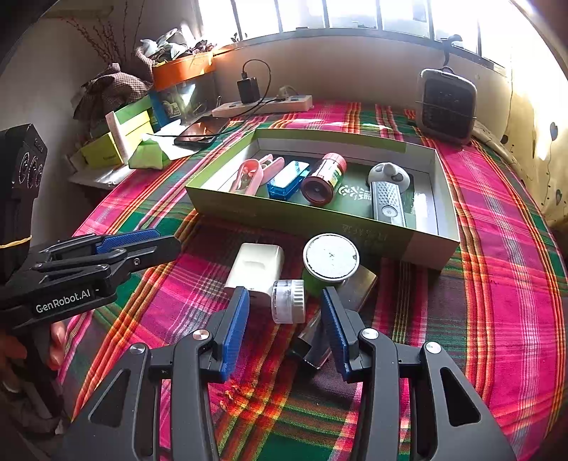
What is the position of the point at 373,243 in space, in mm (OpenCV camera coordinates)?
(66, 4, 149)

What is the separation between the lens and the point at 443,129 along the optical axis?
27.6 cm

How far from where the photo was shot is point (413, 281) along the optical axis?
138 millimetres

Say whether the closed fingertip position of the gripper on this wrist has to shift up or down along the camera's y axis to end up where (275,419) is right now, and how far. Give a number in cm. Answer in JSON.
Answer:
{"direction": "down", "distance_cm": 6.6}

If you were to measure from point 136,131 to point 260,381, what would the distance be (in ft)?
2.12

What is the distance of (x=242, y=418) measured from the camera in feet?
0.30

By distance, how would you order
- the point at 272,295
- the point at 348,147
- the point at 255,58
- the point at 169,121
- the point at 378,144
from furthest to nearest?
the point at 169,121 → the point at 255,58 → the point at 348,147 → the point at 378,144 → the point at 272,295

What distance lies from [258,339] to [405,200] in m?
0.18

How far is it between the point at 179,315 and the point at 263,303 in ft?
0.22

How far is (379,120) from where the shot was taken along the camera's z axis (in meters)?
0.36

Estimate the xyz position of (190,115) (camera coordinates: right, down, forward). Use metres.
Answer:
(-0.291, -0.386, 0.566)

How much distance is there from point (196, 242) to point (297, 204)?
0.10m

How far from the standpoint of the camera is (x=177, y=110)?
1.780 feet

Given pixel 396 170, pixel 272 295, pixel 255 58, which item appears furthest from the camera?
pixel 255 58

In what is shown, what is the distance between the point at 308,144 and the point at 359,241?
0.17 m

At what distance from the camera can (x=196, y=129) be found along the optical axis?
0.38m

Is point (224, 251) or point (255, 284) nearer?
point (255, 284)

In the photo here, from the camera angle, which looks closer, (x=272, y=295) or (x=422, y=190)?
(x=272, y=295)

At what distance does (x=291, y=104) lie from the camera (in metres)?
0.43

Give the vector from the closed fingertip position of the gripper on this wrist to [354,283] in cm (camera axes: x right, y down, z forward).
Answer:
(4.5, -0.7, 0.5)

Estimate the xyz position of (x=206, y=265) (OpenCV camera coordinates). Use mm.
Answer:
(-64, 24, 175)

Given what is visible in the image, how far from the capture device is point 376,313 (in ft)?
0.42

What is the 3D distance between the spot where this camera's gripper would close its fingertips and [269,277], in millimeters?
17

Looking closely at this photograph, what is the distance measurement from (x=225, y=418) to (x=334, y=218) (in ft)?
0.49

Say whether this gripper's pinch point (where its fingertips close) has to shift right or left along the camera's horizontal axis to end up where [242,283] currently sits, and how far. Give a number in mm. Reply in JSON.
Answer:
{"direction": "left", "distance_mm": 26}

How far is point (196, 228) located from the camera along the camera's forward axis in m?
0.21
